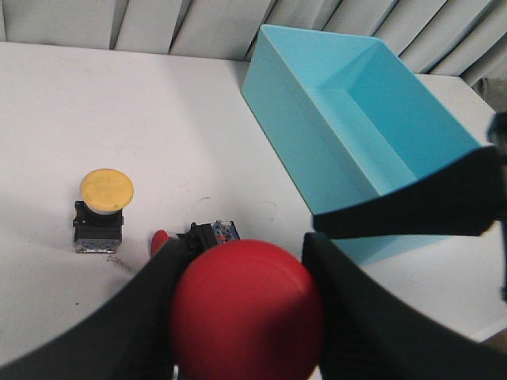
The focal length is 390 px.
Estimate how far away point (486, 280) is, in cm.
49.4
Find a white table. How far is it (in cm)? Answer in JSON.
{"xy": [120, 119], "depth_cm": 42.6}
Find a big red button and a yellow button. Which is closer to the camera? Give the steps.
Big red button: at (247, 309), depth ≈ 9.1 cm
Yellow button: at (105, 191), depth ≈ 27.9 cm
Comparison: 9.1 < 27.9
Closer: big red button
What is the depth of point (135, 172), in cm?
39.2
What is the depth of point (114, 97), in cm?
44.1
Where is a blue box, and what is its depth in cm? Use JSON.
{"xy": [356, 134], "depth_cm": 57.9}
